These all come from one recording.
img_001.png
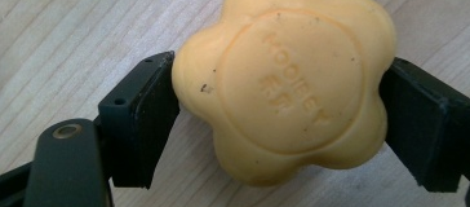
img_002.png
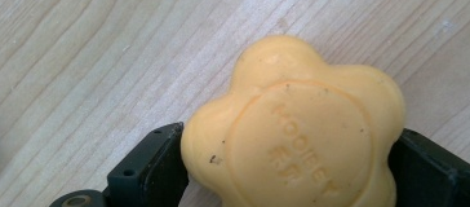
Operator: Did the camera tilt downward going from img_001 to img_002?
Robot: no
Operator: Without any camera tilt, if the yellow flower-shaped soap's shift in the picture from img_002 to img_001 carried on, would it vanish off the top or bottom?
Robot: top
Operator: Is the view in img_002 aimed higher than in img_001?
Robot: yes
